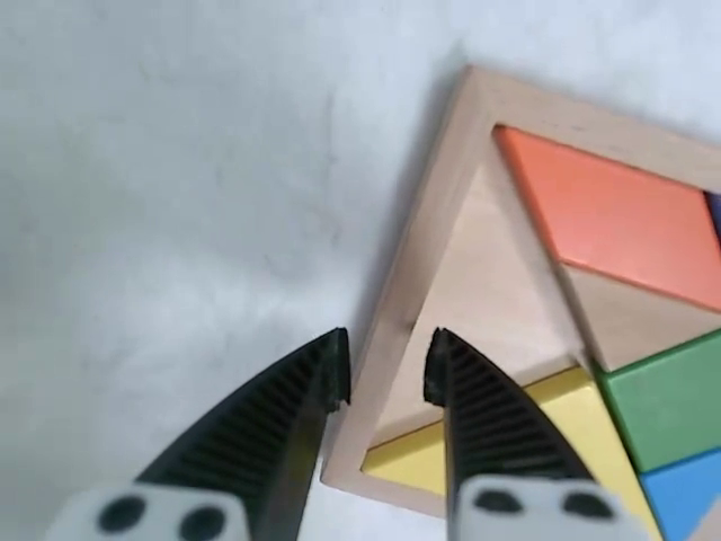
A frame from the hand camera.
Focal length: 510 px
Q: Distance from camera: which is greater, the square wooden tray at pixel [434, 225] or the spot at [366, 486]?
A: the spot at [366, 486]
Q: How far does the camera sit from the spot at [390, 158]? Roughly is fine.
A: 12 cm
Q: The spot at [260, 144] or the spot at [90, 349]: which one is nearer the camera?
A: the spot at [260, 144]
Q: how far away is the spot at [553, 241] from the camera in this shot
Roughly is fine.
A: 12 cm
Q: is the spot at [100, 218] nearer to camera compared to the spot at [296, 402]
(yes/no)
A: no
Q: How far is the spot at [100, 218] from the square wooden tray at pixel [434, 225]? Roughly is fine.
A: 8 cm
